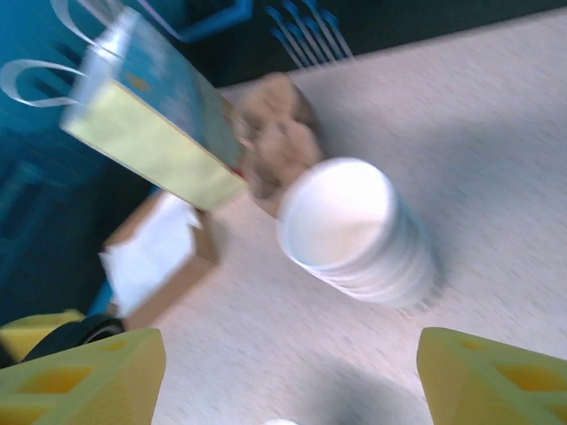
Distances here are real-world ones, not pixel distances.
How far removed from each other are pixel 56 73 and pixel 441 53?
687 millimetres

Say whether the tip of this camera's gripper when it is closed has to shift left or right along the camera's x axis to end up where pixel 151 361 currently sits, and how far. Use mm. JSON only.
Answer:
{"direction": "left", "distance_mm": 35}

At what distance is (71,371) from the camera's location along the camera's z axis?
2.77 inches

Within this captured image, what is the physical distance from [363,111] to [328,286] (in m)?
0.276

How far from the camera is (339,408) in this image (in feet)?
1.168

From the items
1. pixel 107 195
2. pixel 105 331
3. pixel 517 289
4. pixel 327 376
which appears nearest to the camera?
pixel 105 331

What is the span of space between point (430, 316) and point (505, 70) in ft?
1.032

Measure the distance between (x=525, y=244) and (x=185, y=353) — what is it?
0.460 m

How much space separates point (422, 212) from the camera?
40.1 centimetres

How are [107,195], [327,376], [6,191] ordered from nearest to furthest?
[327,376] < [6,191] < [107,195]

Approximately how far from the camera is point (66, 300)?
0.713 m

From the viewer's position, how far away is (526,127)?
373mm

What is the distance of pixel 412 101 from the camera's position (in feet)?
1.587

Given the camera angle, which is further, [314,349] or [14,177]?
[14,177]

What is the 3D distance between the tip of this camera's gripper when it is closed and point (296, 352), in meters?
0.345

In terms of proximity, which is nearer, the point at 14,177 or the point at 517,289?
the point at 517,289

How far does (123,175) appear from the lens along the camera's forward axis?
0.777m

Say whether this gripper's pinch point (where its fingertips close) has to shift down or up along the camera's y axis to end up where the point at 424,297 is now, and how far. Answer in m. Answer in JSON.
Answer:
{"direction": "down", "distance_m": 0.041}

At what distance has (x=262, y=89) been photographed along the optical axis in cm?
51.6

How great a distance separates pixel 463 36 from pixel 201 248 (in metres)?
0.493

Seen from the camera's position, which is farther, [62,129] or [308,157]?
[62,129]

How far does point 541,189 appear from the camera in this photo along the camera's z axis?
33.8cm

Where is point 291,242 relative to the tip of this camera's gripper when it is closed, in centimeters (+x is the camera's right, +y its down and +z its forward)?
(0.4, -1.5, 16.8)

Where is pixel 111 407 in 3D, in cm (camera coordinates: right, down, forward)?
(-3.4, 3.8, 6.8)

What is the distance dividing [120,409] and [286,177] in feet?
1.373

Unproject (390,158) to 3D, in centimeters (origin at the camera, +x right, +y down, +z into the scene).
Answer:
(14.1, -7.7, 46.2)

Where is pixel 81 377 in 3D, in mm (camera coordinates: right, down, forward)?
(-41, 32, 69)
